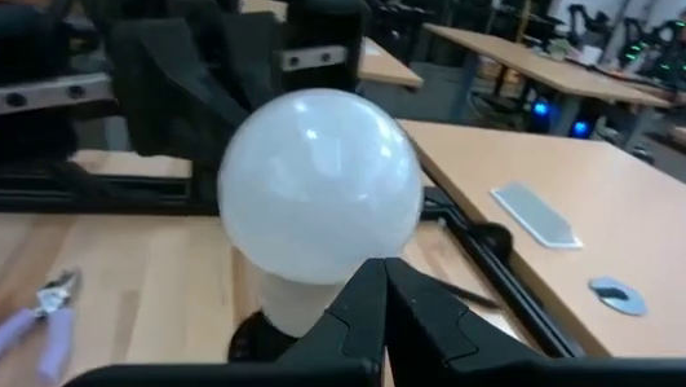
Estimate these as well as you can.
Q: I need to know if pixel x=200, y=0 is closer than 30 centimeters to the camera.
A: Yes.
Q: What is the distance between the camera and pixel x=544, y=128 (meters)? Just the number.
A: 3.117
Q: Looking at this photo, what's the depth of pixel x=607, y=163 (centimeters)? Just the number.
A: 110.2
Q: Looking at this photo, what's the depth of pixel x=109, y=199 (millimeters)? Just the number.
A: 529
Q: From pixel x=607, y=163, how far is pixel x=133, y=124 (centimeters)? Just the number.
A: 121.9
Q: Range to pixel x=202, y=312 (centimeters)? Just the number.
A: 42.1
